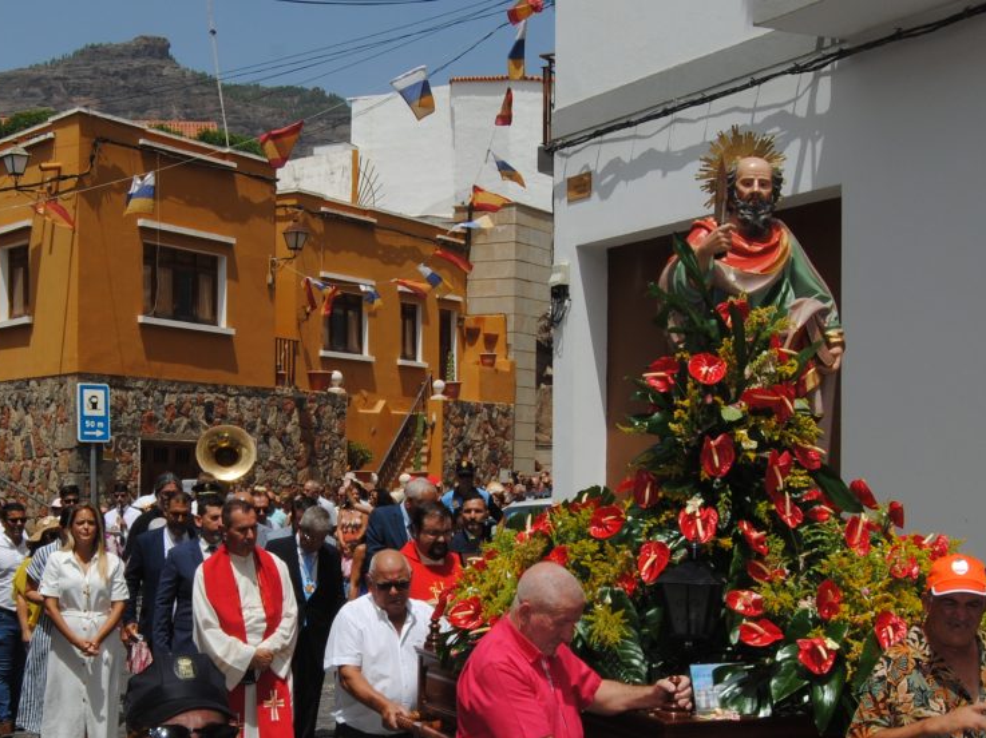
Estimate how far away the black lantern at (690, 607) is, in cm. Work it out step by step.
Edges: (690, 559), (690, 643)
Physical size ≈ 29.5 cm
Apparent size = 643 - 559 = 84 px
Focal length ≈ 1360 px
Distance from the camera = focal length * physical size / apparent size = 1360 * 29.5 / 84 = 477.6 cm
